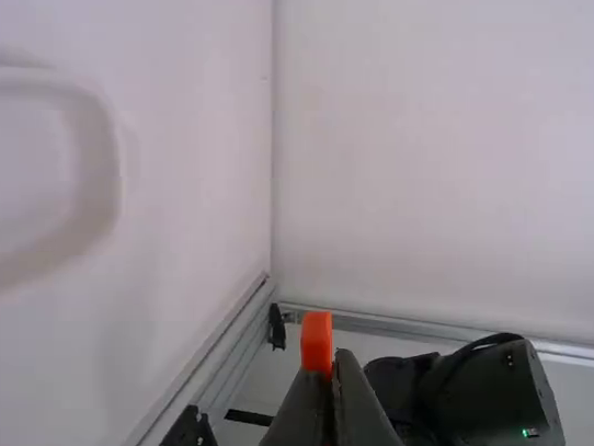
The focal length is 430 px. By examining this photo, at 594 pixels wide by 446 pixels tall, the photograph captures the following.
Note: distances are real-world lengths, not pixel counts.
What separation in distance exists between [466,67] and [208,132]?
1.660ft

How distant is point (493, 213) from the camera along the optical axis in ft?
2.811

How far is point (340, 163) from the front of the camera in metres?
0.903

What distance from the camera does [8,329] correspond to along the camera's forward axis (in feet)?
1.120

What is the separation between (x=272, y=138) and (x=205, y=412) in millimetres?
545

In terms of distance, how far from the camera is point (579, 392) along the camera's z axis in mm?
859

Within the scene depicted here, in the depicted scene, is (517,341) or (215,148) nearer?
(517,341)

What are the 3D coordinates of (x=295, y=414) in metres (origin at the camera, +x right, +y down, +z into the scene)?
(0.000, 0.030, 0.067)

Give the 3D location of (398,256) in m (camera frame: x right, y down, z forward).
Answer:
(0.223, 0.074, 0.930)

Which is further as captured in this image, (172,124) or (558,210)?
(558,210)

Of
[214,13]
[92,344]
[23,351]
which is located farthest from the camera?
[214,13]

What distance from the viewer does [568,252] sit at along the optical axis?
0.844 metres

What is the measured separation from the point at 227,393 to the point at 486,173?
2.096 ft

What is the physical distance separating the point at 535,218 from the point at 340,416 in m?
0.912

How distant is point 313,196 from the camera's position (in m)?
0.936

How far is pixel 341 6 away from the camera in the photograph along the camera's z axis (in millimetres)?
815

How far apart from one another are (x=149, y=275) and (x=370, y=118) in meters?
0.546

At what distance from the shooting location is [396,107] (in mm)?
845

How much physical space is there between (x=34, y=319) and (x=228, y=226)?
15.57 inches

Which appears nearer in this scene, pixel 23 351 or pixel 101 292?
pixel 23 351

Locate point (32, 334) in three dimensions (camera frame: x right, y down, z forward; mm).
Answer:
(-217, 92, 364)

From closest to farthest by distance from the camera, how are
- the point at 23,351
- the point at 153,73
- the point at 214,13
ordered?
the point at 23,351
the point at 153,73
the point at 214,13

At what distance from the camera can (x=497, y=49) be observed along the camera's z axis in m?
0.769
